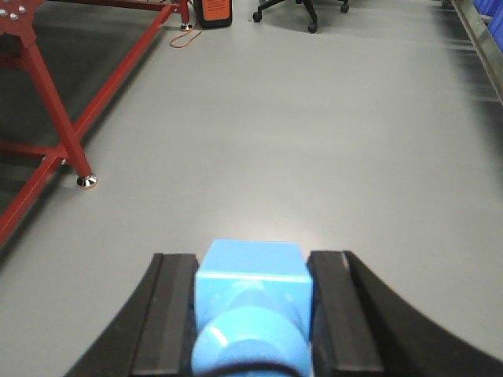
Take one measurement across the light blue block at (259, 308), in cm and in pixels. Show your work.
Physical size ≈ 3.3 cm
Opposite edges: (194, 308), (311, 308)
Apparent size = 311 - 194 = 117 px
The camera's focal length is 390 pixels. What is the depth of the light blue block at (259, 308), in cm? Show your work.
Depth = focal length · physical size / apparent size = 390 · 3.3 / 117 = 11.0 cm
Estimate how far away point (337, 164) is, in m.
1.699
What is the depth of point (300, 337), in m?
0.091
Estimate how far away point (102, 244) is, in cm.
140.8
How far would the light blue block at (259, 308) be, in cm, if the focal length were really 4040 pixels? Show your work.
Depth = focal length · physical size / apparent size = 4040 · 3.3 / 117 = 113.9 cm
